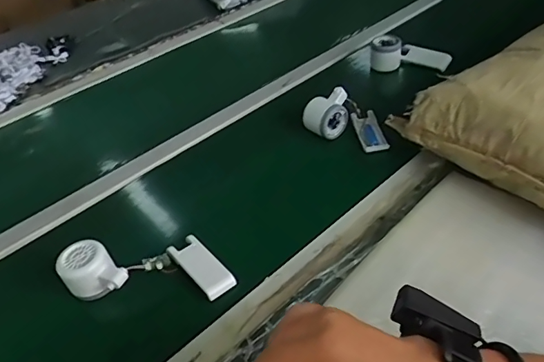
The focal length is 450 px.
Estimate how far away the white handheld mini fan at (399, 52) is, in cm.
90.4
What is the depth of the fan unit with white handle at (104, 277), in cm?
56.4
